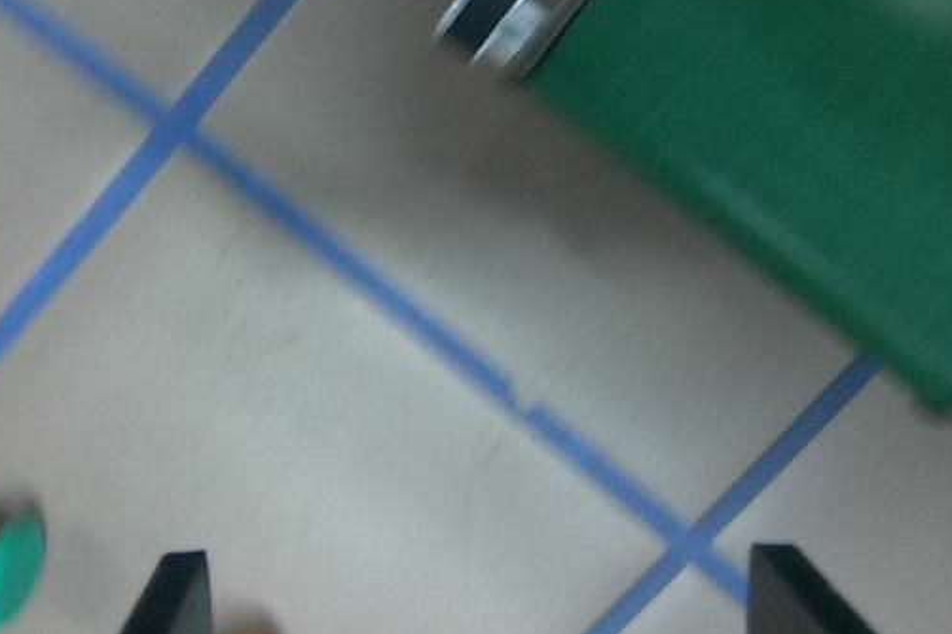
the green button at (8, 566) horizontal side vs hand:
left
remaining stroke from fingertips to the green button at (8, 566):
12.7 cm
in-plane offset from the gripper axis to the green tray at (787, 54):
right: 8.6 cm, up: 10.0 cm
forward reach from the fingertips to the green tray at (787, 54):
7.9 cm
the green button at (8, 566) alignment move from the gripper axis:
left: 14.6 cm, down: 6.3 cm
